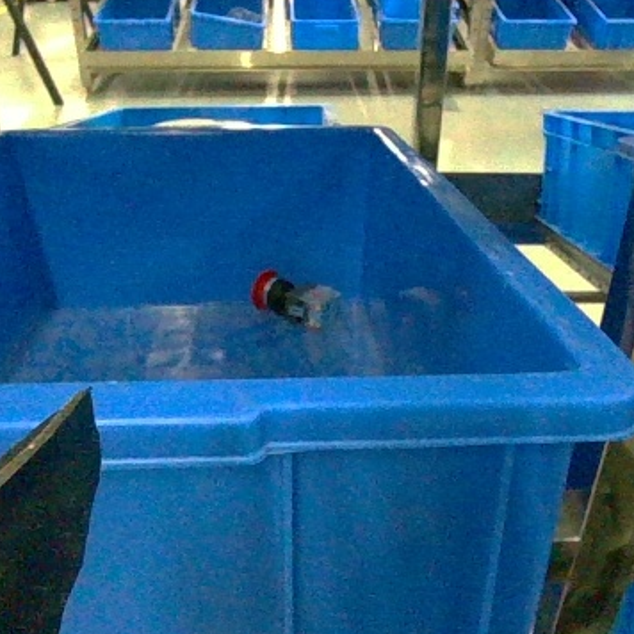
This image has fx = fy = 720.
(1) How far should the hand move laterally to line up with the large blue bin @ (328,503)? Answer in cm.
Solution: left 0.6
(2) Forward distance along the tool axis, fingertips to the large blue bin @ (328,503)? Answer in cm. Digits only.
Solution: 7.6
